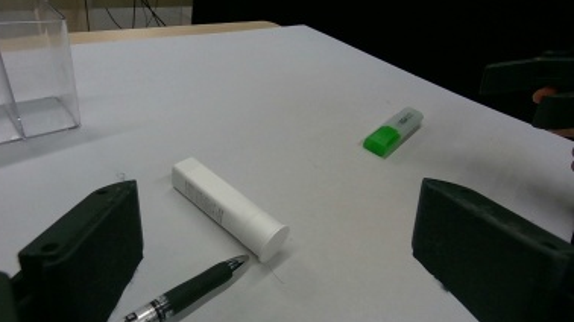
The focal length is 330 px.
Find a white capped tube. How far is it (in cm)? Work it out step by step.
Location: (227, 208)
Opposite edges: (178, 163), (280, 249)
Size in pixels = sqrt((280 - 178)^2 + (249 - 163)^2) = 133 px
True size: about 9.0 cm
Distance from the camera = focal length * true size / size in pixels = 330 * 9.0 / 133 = 22.3 cm
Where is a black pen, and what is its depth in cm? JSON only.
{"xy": [181, 298], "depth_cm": 16.5}
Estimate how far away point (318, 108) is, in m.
0.384
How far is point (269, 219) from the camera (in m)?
0.198
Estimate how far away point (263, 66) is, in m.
0.459
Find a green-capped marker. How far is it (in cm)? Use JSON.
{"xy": [392, 131], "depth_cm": 34.0}
